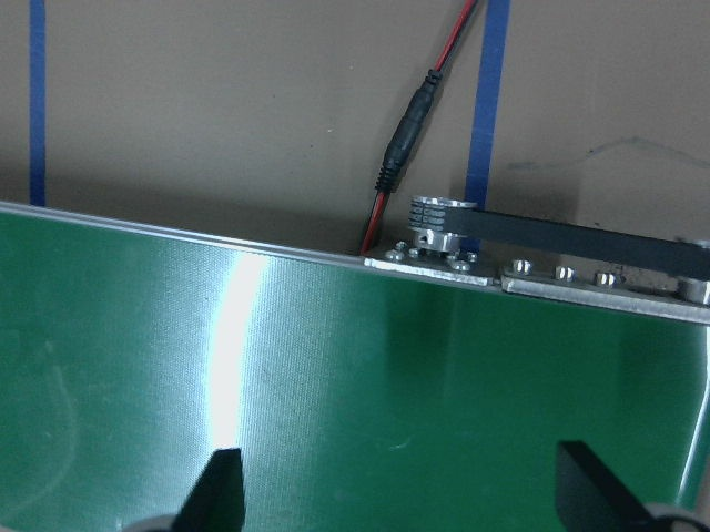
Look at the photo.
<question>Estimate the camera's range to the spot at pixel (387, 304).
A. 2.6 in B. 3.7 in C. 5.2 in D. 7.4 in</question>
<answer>D</answer>
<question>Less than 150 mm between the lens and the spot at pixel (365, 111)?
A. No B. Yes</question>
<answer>A</answer>
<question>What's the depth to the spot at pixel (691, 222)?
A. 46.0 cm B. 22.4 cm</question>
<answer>B</answer>
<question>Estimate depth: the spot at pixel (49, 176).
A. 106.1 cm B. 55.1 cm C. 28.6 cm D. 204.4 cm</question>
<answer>C</answer>
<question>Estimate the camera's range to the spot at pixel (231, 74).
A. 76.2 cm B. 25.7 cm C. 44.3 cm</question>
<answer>B</answer>
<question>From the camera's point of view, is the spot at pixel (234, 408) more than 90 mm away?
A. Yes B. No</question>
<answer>A</answer>
